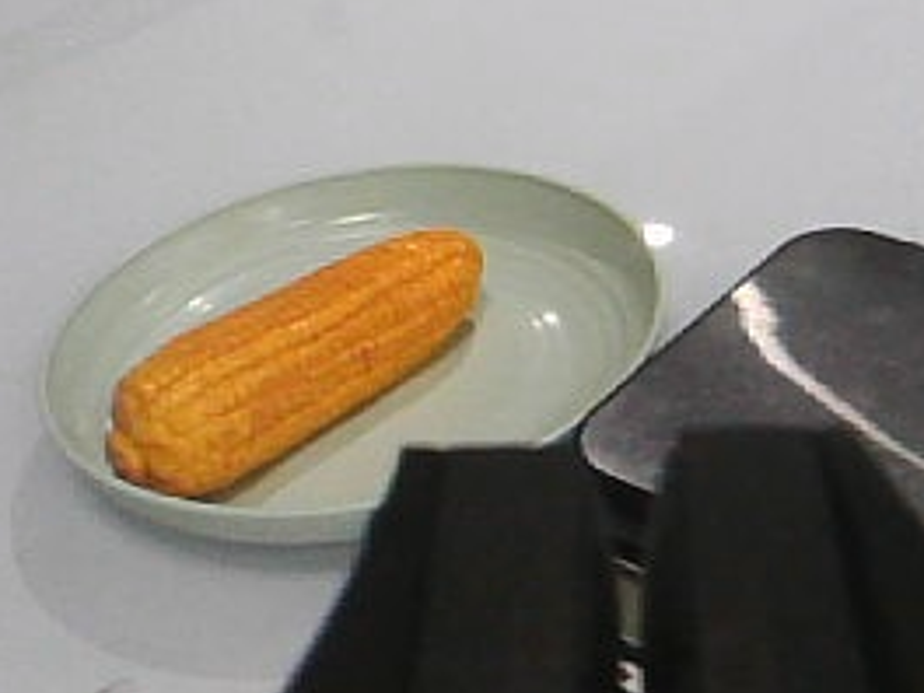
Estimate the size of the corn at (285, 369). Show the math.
True size ≈ 13.0 cm
Edge pixels: (110, 457), (479, 272)
Size in pixels = √((479 - 110)² + (457 - 272)²) = 413 px
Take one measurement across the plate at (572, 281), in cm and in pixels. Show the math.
True size ≈ 19.1 cm
Edge pixels: (87, 471), (614, 211)
Size in pixels = √((614 - 87)² + (471 - 211)²) = 588 px
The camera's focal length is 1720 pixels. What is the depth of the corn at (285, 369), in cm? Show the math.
Distance from the camera = focal length · true size / size in pixels = 1720 · 13.0 / 413 = 54.1 cm
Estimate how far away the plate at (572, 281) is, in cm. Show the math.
Distance from the camera = focal length · true size / size in pixels = 1720 · 19.1 / 588 = 55.9 cm
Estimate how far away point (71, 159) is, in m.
0.735
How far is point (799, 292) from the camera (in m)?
0.517
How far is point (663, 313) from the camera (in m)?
0.531
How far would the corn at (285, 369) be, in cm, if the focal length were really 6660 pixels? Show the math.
Distance from the camera = focal length · true size / size in pixels = 6660 · 13.0 / 413 = 209.6 cm
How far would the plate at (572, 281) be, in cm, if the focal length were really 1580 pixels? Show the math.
Distance from the camera = focal length · true size / size in pixels = 1580 · 19.1 / 588 = 51.3 cm
